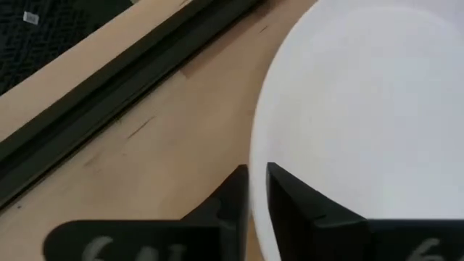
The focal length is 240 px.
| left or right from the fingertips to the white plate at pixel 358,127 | right |
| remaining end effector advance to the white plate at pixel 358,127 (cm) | 3 |
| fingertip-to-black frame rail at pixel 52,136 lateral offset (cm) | left: 8 |
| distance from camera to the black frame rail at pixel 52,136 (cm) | 10 |
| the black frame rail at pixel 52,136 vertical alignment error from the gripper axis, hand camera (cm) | up: 2 |
